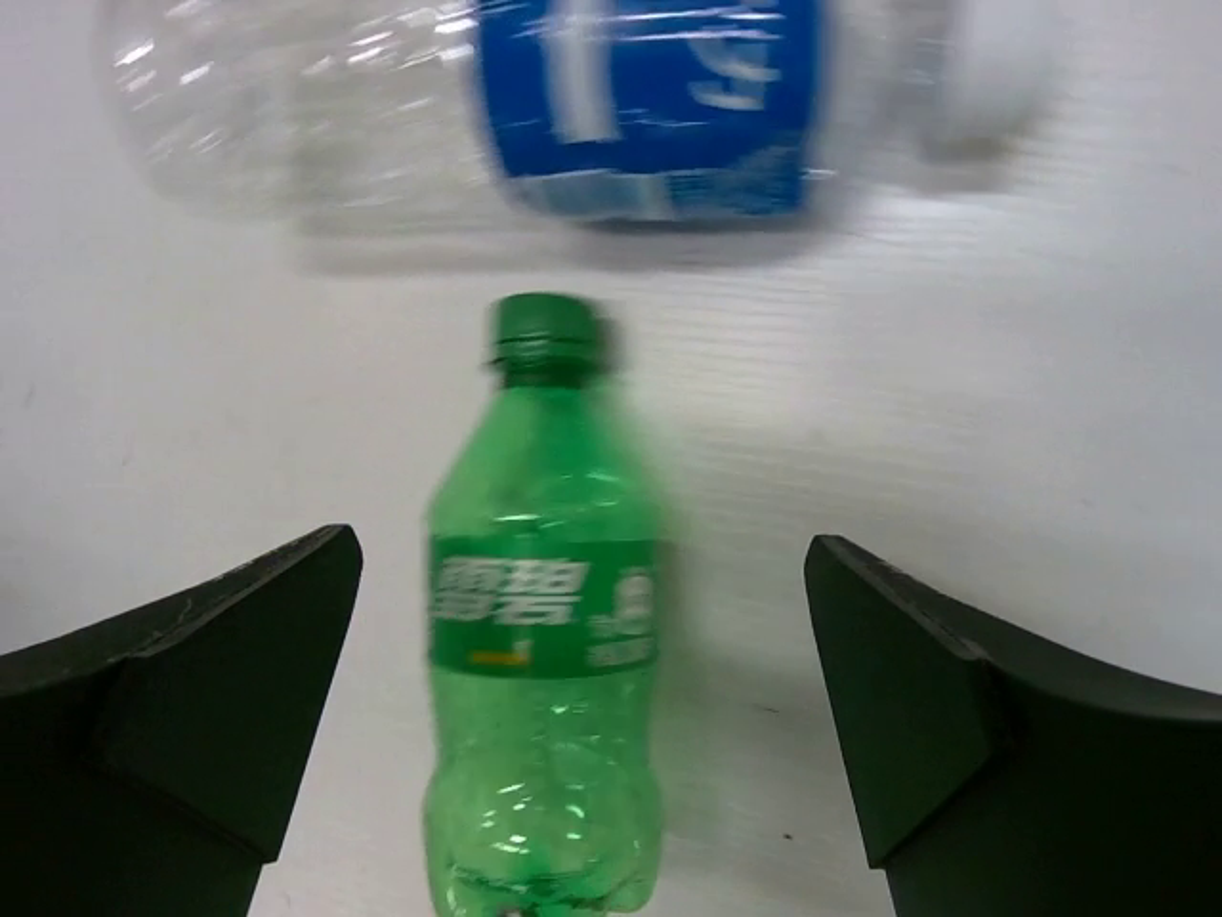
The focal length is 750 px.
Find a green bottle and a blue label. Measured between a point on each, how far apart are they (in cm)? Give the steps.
Green bottle: at (545, 516), depth ≈ 16.9 cm
Blue label: at (634, 109), depth ≈ 14.8 cm
Difference in the image plane ≈ 8.4 cm
Depth difference = 16.9 - 14.8 = 2.1 cm
Distance = √(difference in the image plane² + depth difference²) = √(8.4² + 2.1²) = 8.7 cm
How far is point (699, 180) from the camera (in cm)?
15.9
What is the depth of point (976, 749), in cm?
8.1
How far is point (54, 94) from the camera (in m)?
0.270
